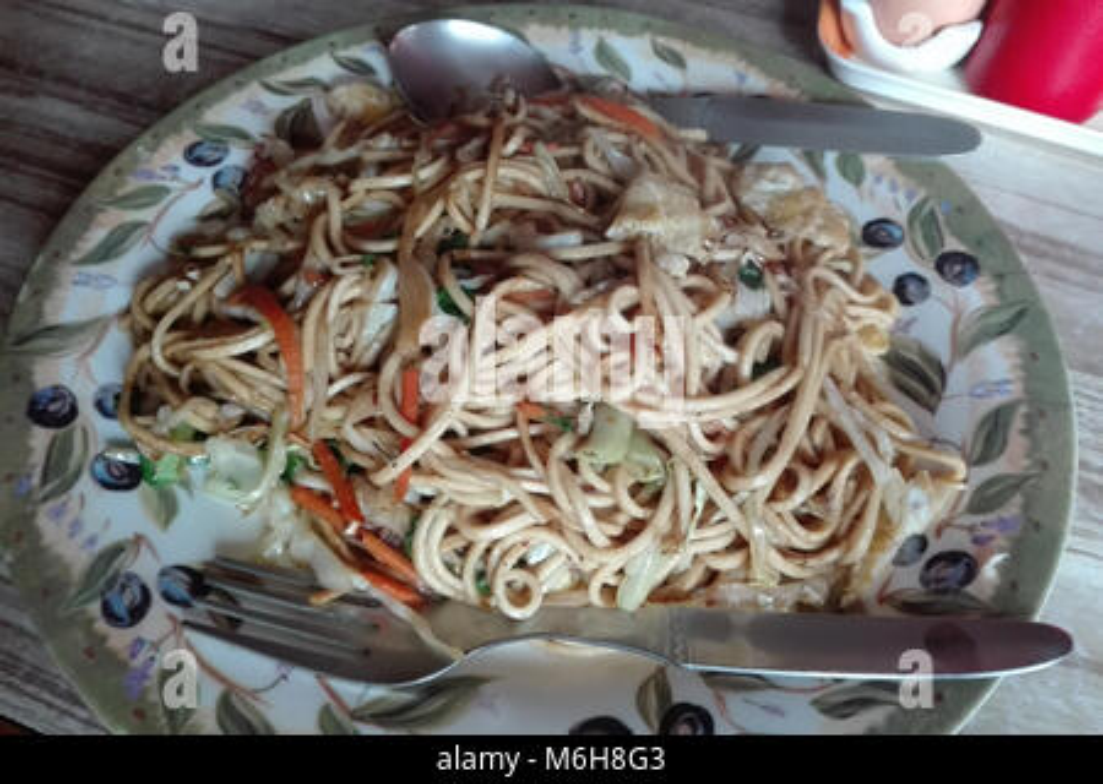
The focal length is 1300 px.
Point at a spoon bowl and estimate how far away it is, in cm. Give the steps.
Position in the image: (462, 67)
Edges: (390, 67), (550, 67)
Size in pixels = 550 - 390 = 160 px
Actual size ≈ 5.5 cm
Depth = focal length × actual size / size in pixels = 1300 × 5.5 / 160 = 44.7 cm
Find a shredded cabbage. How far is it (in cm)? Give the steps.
Position in the image: (246, 466)
Edges: (209, 493), (285, 434)
Size in pixels = √((285 - 209)² + (493 - 434)²) = 96 px
Actual size ≈ 2.7 cm
Depth = focal length × actual size / size in pixels = 1300 × 2.7 / 96 = 36.6 cm
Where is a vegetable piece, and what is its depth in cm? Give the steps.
Position in the image: (283, 341)
Edges: (256, 285), (305, 415)
Size in pixels = √((305 - 256)² + (415 - 285)²) = 139 px
Actual size ≈ 4.0 cm
Depth = focal length × actual size / size in pixels = 1300 × 4.0 / 139 = 37.4 cm
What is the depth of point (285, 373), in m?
0.373
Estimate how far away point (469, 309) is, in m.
0.361
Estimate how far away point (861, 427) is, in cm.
37.6
